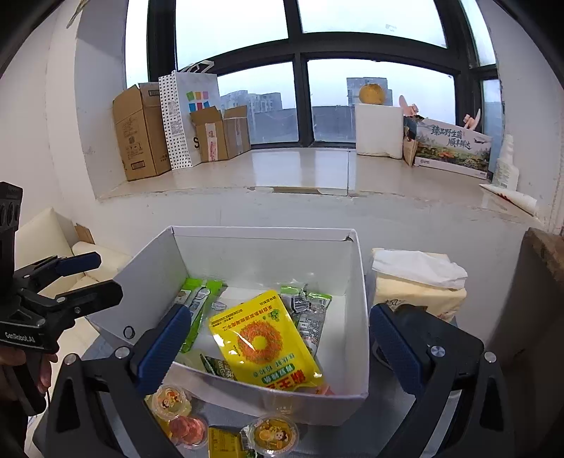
1. distance camera the dark container at (x=427, y=317)
Measure in centimetres.
about 18.8 centimeters
2. Report the point-to-point distance between the spot at pixel (x=197, y=145) and the dark container at (x=427, y=317). Measure in centimetres.
about 85.7 centimeters
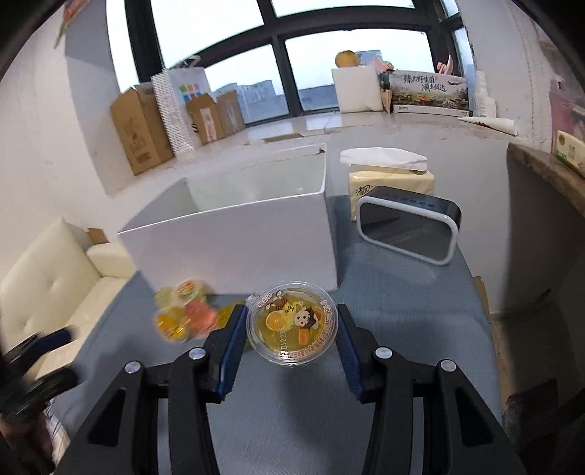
3. distance camera the yellow jelly cup at (x=291, y=324)
Measure in centimetres.
about 10.6 centimeters
4. Report the point-to-point distance between the open white box at (x=234, y=241) and the tissue pack at (x=389, y=175). Measure in centimetres.
about 22.9 centimeters
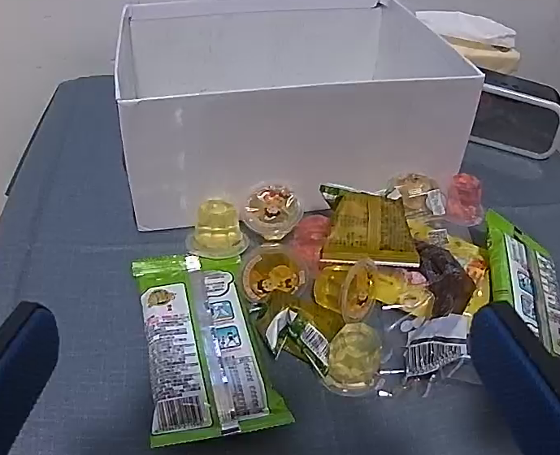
5. distance camera the open white box at (x=294, y=119)
Measure in centimetres.
about 34.6 centimeters
6. Report the point-to-point distance between the spot at pixel (x=484, y=184) and the open white box at (x=294, y=119). Measure in centimetres.
about 21.8 centimeters
